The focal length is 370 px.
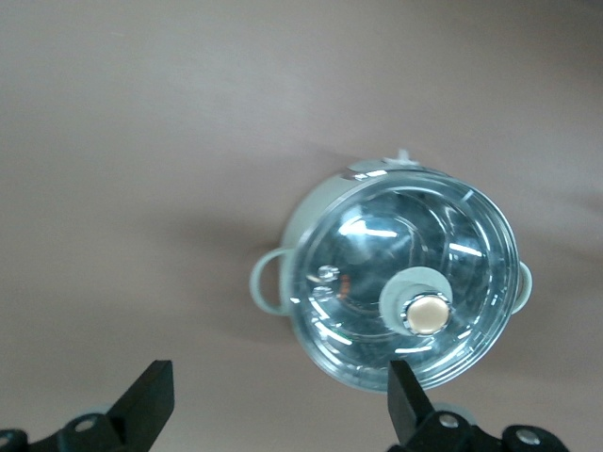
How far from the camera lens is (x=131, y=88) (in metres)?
0.43

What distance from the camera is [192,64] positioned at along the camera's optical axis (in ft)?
1.43

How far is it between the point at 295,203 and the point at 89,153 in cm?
26.0

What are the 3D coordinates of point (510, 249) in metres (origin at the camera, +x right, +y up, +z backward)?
(0.216, -0.020, -0.381)

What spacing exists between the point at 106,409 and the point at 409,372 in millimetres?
529

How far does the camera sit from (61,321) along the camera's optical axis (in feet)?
1.57

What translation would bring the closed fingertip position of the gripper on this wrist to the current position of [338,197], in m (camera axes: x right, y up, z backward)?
(0.044, 0.094, -0.192)

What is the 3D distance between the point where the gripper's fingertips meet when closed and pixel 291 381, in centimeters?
40.5

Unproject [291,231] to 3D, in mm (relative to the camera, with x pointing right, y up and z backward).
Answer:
(-14, -1, -412)

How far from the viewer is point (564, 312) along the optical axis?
0.56 meters

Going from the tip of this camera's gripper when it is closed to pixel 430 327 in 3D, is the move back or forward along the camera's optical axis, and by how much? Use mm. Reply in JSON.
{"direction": "forward", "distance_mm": 158}

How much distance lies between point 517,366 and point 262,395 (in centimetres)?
40.4

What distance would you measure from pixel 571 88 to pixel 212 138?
0.49 m

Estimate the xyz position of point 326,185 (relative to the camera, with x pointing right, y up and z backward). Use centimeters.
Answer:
(2.6, 5.3, -42.7)

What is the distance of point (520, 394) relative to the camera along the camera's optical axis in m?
0.59

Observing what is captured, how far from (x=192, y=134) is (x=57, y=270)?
24.9 centimetres

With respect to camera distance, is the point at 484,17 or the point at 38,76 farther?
the point at 484,17

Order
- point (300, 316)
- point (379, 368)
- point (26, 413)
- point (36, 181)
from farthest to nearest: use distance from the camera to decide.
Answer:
point (26, 413) → point (36, 181) → point (379, 368) → point (300, 316)

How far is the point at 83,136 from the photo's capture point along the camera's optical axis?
0.44 metres

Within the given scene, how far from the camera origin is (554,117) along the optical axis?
1.639 feet

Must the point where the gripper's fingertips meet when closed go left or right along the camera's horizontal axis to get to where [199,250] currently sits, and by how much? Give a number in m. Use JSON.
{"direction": "left", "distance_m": 0.128}

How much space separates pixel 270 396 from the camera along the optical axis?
53.7cm

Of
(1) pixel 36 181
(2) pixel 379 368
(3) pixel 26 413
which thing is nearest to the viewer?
(2) pixel 379 368

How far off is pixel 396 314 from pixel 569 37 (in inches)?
17.77

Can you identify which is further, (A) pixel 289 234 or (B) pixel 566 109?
(B) pixel 566 109

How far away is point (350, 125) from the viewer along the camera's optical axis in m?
0.47

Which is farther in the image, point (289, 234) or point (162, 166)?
point (162, 166)
